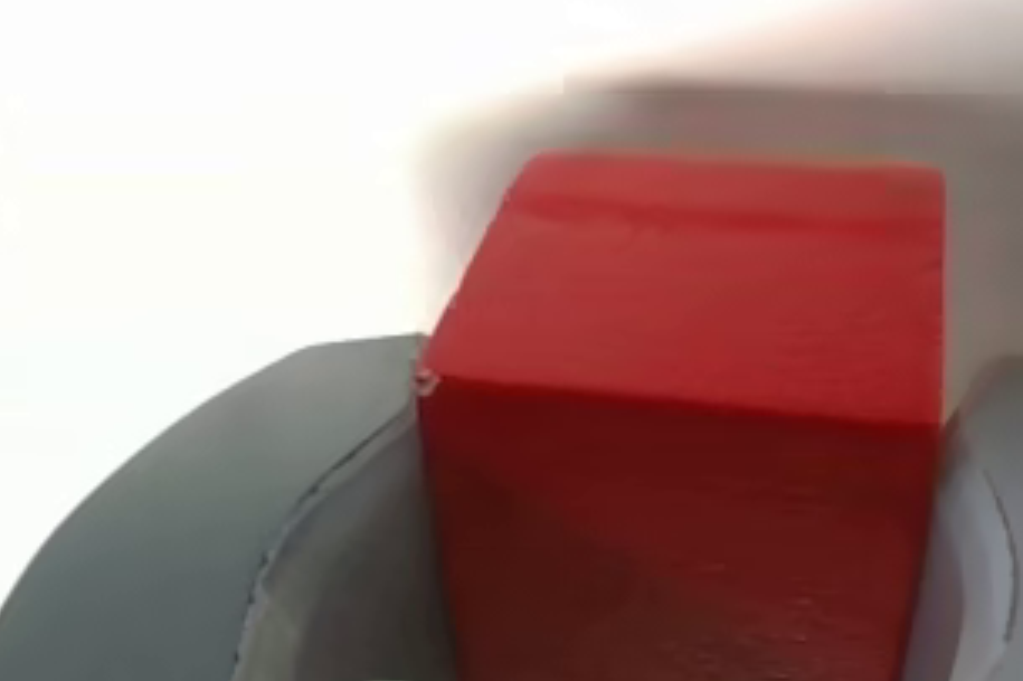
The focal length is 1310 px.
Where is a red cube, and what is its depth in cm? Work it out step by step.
Location: (692, 434)
Endpoints: (424, 446), (937, 465)
Span in pixels = √((937 - 424)² + (465 - 446)²) = 513 px
Real span ≈ 3.9 cm
Depth = focal length × real span / span in pixels = 1310 × 3.9 / 513 = 10.0 cm
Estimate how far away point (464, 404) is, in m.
0.103
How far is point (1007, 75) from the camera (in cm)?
13.4
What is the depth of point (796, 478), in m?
0.098
